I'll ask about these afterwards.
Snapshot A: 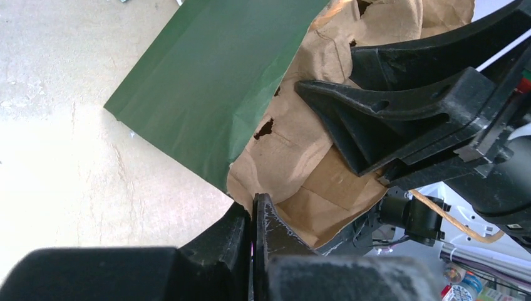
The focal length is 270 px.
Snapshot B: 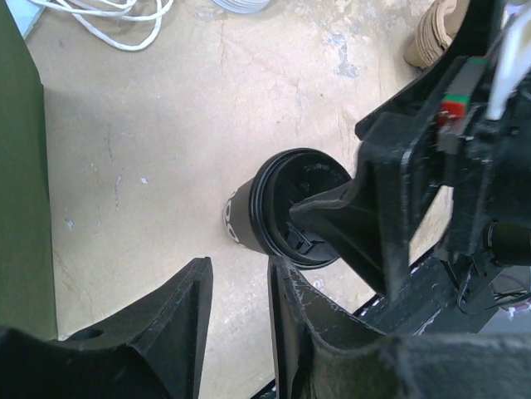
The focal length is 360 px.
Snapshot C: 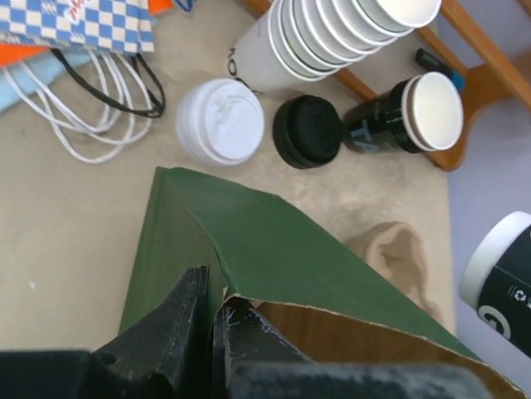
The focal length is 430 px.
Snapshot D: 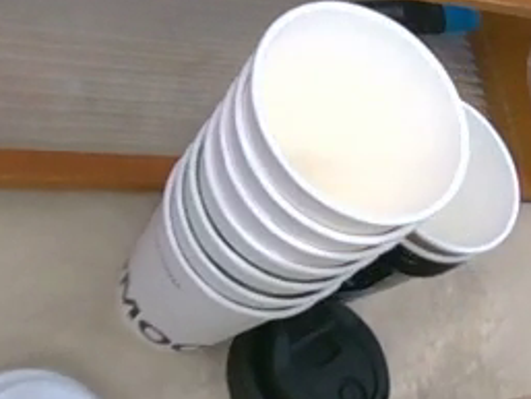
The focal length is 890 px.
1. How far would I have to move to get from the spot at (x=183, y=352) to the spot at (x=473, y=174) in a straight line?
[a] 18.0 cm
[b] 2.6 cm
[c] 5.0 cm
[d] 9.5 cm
[a]
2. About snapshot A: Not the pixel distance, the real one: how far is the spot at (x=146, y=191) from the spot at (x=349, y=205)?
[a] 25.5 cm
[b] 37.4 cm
[a]
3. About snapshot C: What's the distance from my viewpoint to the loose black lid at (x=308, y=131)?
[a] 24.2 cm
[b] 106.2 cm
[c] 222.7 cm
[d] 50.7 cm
[d]
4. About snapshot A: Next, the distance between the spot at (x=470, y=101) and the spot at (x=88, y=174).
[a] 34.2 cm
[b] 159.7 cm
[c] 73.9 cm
[a]
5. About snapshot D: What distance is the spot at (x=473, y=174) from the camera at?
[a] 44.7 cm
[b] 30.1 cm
[a]
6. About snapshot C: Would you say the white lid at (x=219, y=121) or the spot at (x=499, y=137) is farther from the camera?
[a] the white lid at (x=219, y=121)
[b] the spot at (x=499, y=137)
[b]
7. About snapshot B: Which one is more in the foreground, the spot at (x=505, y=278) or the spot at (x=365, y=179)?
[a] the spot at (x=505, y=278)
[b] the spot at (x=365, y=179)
[b]
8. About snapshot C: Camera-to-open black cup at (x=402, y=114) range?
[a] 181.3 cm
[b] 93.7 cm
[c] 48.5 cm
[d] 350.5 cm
[c]
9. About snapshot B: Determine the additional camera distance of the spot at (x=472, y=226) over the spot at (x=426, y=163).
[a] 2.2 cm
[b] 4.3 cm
[a]
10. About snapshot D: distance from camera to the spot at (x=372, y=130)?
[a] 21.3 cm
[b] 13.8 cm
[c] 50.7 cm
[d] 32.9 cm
[d]
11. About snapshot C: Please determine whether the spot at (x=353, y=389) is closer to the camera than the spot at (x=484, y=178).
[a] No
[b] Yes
[b]
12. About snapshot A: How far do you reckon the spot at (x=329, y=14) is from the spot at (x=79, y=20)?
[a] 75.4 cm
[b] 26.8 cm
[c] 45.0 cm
[b]
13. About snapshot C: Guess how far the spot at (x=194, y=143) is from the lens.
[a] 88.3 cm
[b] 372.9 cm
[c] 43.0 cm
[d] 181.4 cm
[c]
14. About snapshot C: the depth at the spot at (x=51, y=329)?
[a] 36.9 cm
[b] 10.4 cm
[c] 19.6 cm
[a]
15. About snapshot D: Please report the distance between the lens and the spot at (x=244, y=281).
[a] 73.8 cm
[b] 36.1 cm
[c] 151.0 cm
[b]
